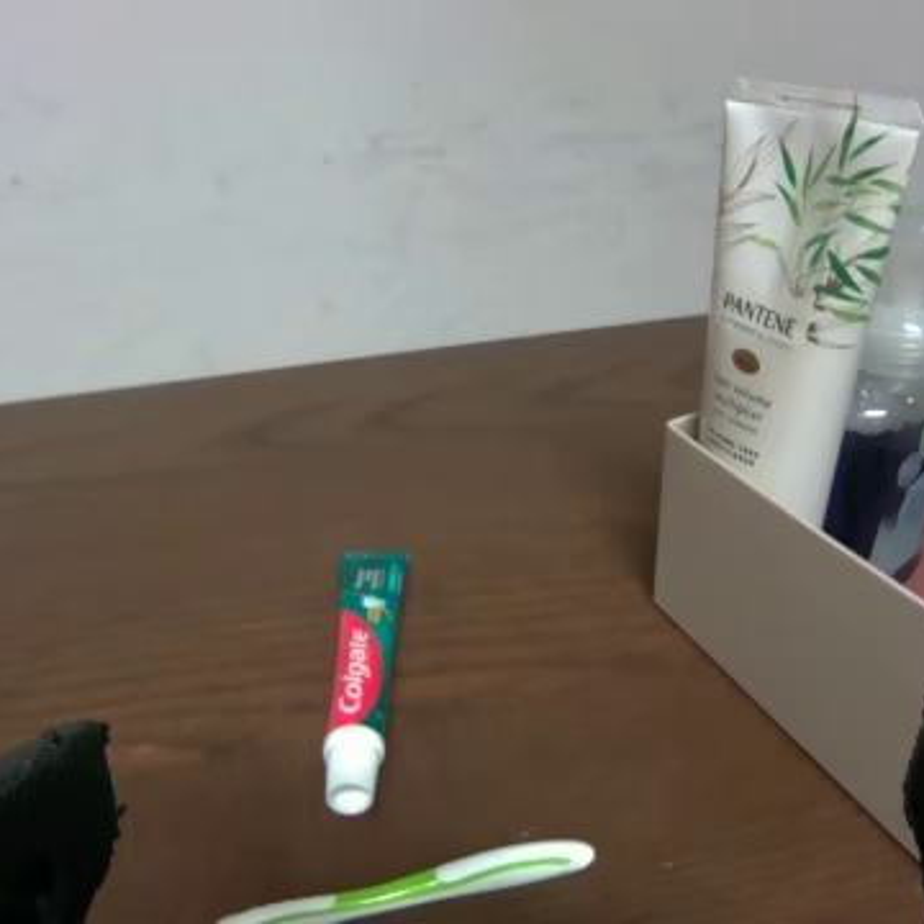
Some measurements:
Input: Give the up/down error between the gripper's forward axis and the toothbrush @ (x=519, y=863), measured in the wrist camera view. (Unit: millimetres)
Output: 154 mm down in the wrist view.
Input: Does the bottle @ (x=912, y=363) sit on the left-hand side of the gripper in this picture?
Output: No.
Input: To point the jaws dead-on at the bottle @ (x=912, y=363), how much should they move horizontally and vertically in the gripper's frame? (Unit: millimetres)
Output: The gripper should go 153 mm right and 28 mm down.
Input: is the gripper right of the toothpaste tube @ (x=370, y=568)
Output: Yes.
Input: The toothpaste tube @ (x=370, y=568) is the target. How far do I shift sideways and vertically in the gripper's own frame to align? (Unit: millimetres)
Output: You'd move 57 mm left and 141 mm down.
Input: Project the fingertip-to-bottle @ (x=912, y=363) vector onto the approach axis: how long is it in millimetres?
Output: Close to 219 mm.
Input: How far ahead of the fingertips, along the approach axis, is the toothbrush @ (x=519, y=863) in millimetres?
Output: Roughly 107 mm.
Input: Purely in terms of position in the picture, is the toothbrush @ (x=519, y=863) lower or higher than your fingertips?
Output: In the picture, the toothbrush @ (x=519, y=863) appears lower than the fingertips.
